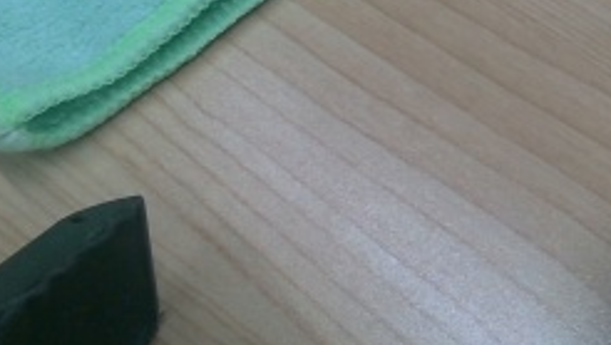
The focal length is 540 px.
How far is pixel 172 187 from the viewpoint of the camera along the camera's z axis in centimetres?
11.1

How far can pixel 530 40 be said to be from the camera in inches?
4.65

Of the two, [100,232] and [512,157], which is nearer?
[100,232]

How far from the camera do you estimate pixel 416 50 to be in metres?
0.12

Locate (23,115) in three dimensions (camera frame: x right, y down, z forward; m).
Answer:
(-0.054, -0.011, 0.111)

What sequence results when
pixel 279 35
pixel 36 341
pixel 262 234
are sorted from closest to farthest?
pixel 36 341, pixel 262 234, pixel 279 35

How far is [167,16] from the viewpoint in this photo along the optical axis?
0.401ft

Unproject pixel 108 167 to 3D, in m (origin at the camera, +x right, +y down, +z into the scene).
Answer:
(-0.040, -0.001, 0.115)

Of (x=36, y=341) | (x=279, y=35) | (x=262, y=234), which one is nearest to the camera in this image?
(x=36, y=341)

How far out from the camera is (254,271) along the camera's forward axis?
0.331 ft

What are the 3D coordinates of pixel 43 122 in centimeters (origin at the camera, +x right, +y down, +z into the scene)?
(-5.2, -1.0, 11.5)

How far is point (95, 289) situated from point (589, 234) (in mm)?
84

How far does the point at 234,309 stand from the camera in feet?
0.32

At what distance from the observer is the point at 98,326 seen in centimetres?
7.2

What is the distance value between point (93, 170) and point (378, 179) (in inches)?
2.29

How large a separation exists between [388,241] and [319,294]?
1.6 centimetres

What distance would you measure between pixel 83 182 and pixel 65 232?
4.0cm

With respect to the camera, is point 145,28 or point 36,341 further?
point 145,28

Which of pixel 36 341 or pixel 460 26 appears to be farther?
pixel 460 26

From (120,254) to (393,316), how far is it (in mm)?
46

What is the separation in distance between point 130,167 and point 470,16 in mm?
82

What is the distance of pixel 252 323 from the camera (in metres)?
0.10

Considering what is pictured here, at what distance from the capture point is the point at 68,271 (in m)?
0.07
